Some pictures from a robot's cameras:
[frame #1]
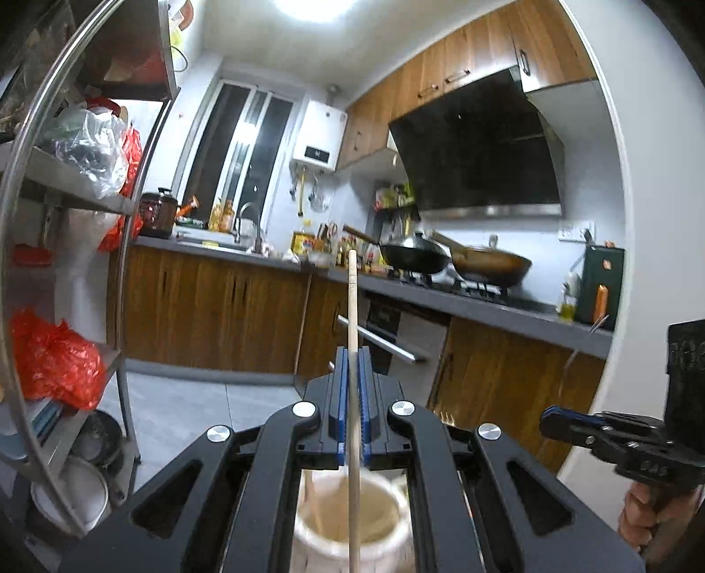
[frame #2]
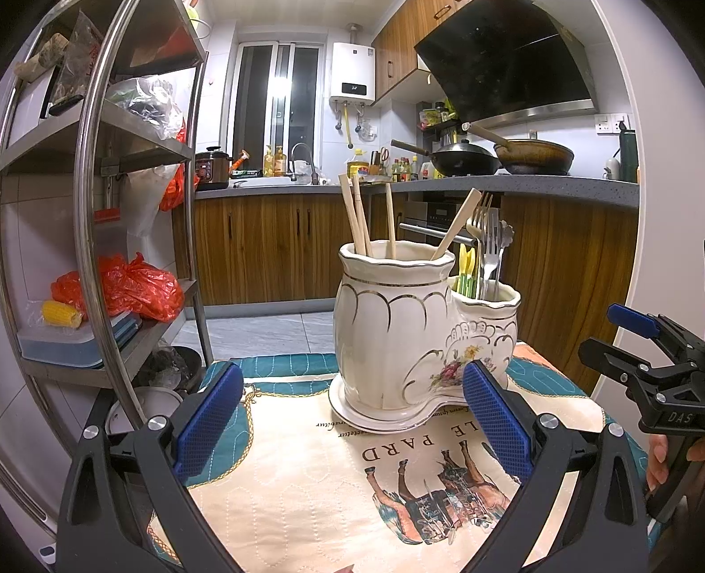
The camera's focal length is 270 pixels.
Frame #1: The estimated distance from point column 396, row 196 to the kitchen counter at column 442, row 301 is 1.22 metres.
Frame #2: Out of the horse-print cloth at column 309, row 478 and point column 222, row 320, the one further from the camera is point column 222, row 320.
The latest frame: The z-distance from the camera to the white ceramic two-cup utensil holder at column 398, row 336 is 0.17 metres.
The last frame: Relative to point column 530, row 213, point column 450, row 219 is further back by 0.33 metres.
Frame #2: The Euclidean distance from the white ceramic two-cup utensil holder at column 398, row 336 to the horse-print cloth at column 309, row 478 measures 0.12 metres.
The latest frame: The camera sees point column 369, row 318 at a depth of 0.17 metres.
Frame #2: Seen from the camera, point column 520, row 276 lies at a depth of 0.58 metres.
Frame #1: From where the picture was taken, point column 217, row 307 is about 1.37 metres away.
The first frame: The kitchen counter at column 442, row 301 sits 0.67 metres from the camera.
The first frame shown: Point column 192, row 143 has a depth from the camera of 1.68 metres.
